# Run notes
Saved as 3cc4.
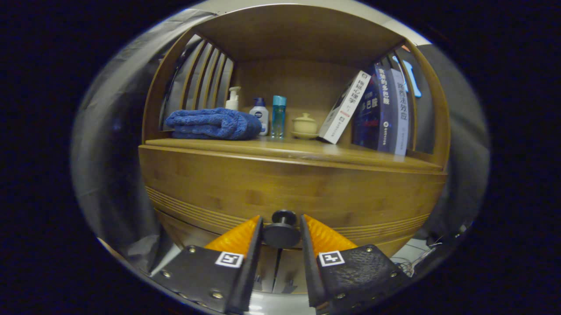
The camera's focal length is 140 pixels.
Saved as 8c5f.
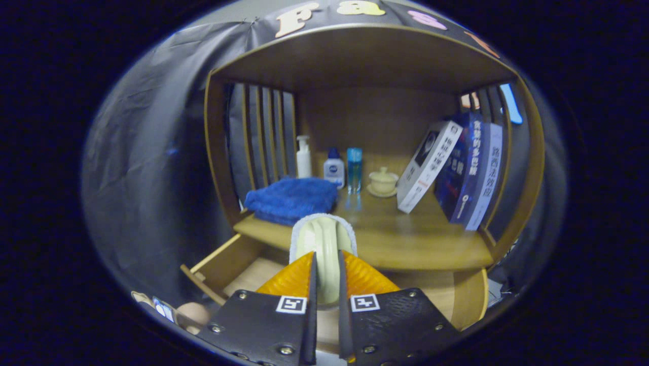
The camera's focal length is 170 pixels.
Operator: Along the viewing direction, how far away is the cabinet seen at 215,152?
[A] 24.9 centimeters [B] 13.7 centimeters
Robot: [A]
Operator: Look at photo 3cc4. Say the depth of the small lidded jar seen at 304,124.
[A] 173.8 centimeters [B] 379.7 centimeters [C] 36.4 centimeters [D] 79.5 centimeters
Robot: [C]
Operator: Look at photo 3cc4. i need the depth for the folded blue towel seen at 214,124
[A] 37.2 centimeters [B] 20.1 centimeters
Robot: [B]
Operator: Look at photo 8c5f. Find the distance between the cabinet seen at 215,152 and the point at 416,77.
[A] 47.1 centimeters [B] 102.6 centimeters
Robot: [A]
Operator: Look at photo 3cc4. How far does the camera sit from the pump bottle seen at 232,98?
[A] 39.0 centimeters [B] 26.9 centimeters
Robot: [A]
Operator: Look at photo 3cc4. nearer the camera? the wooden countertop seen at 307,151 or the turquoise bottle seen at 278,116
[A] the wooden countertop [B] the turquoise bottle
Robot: [A]
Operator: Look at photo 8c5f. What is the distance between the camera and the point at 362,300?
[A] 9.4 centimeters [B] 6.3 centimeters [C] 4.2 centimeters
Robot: [B]
